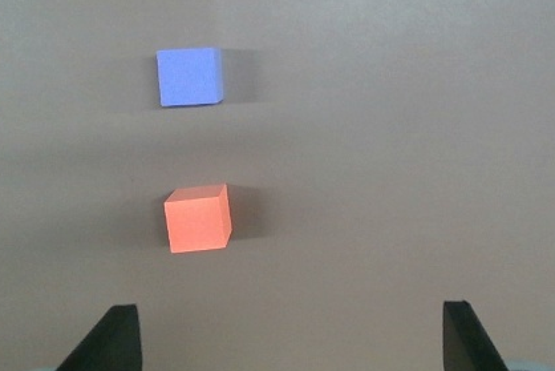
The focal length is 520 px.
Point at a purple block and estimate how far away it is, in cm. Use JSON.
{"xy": [189, 77], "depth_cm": 55.5}
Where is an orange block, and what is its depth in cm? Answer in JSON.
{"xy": [197, 218], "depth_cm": 57.9}
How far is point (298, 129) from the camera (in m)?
0.632
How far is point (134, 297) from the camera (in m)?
0.653
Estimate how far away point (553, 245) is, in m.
0.672
